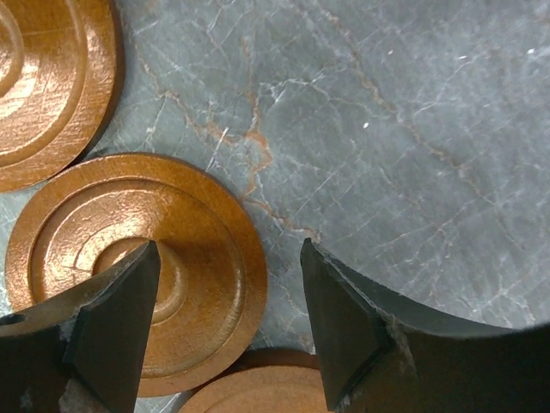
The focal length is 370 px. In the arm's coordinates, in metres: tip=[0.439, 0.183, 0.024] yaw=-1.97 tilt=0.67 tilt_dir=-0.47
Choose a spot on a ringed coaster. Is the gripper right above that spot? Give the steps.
Ringed coaster: at (130, 198)
Spot straight below the gripper: (228, 243)
Error right in the image ~ -0.040 m
Error up in the image ~ 0.020 m
Image right, in the arm's axes = (cos(yaw), sin(yaw)) = (cos(-1.97), sin(-1.97)) = (-0.389, -0.921)
Image up, in the arm's axes = (-sin(yaw), cos(yaw)) = (0.921, -0.389)
Move = error right * image right + error up * image up = -0.040 * (-0.389, -0.921) + 0.020 * (0.921, -0.389) = (0.034, 0.029) m
Target = tip + move = (0.439, 0.183) + (0.034, 0.029) = (0.473, 0.212) m
Distance to move = sqrt(0.034**2 + 0.029**2) = 0.045 m
Lined up (within 0.02 m)? 0.045 >= 0.02, so no
